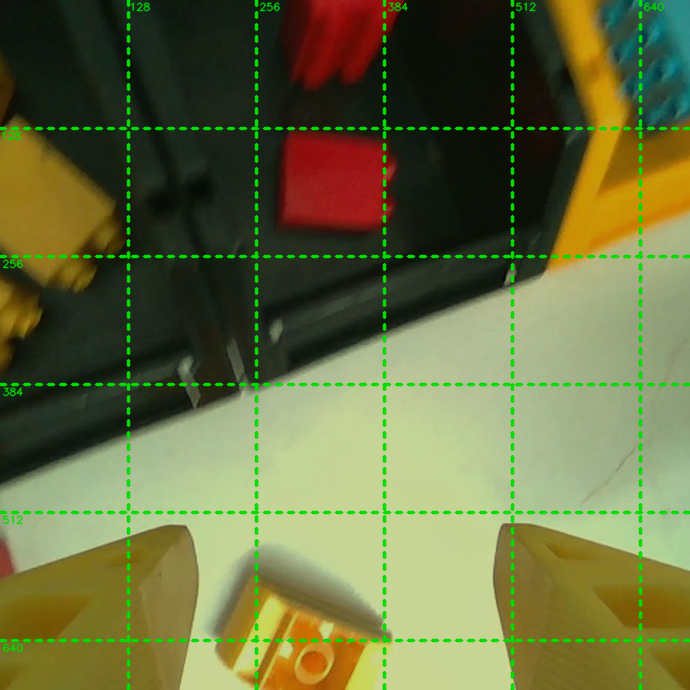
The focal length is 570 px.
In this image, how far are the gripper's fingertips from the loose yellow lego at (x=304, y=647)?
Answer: 13.5 centimetres
